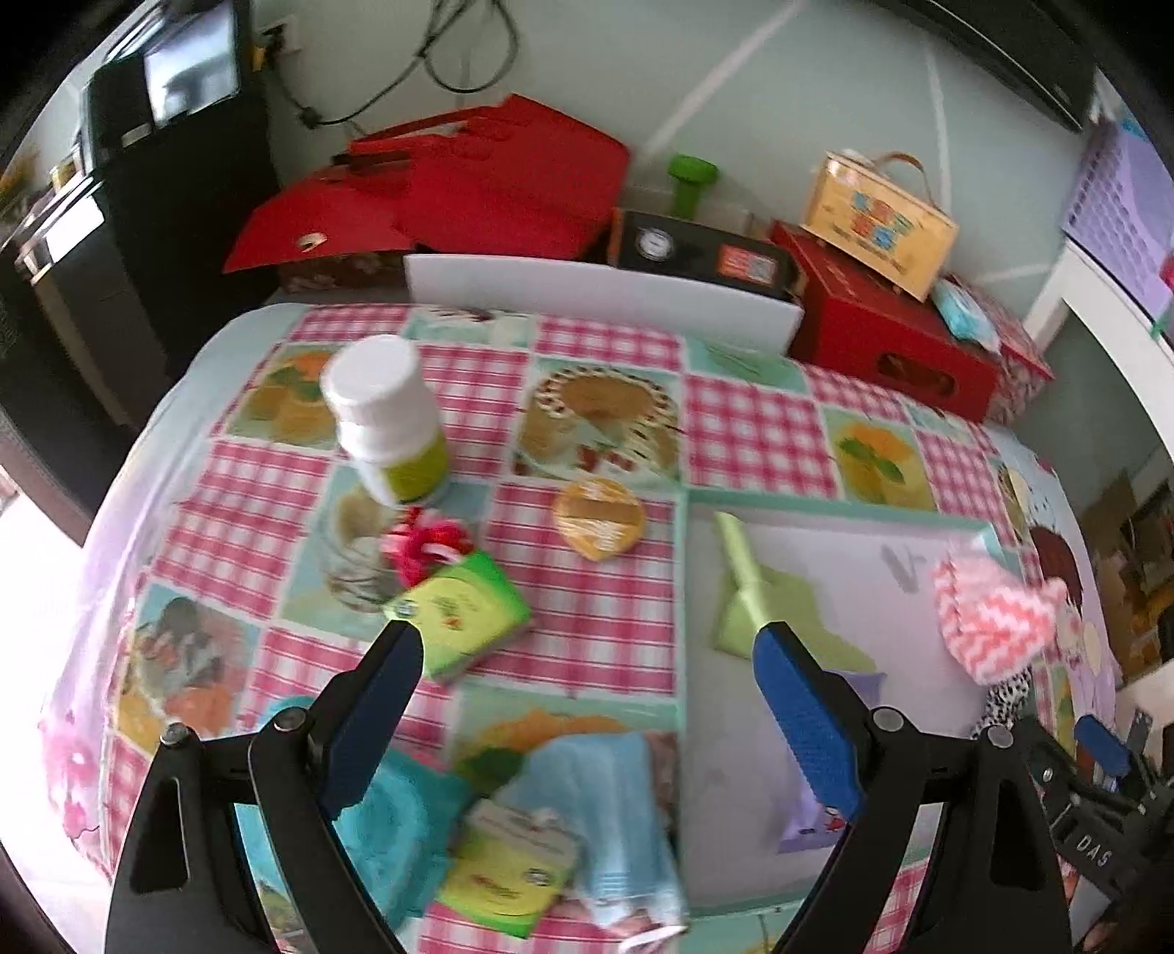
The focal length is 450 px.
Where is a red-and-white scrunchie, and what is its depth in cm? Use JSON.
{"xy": [421, 546], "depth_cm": 23.4}
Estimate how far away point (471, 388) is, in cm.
32.3
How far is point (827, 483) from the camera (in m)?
0.305
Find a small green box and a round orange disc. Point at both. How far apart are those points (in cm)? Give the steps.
Small green box: pixel (469, 609), depth ~ 21.3 cm
Round orange disc: pixel (598, 518), depth ~ 25.6 cm
Offset in the image plane ~ 7.8 cm
Depth offset = 25.6 - 21.3 = 4.3 cm
Distance = sqrt(offset in the image plane**2 + depth offset**2) = sqrt(7.8**2 + 4.3**2) = 8.9 cm
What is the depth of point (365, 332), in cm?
35.0
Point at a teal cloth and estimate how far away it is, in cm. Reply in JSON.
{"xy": [395, 815], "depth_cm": 10.8}
